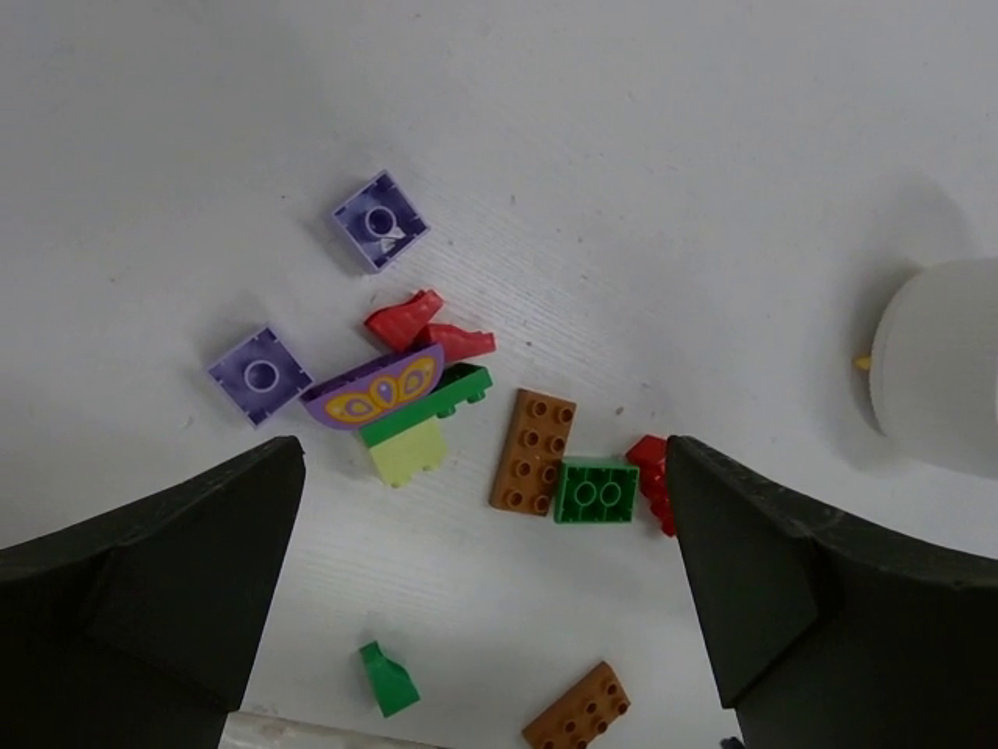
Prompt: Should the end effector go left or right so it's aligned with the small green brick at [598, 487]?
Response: right

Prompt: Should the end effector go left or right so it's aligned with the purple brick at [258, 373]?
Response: left

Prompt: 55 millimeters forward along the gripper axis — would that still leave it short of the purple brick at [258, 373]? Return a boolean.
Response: True

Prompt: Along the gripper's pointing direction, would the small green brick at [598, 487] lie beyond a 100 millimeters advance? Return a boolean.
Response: False

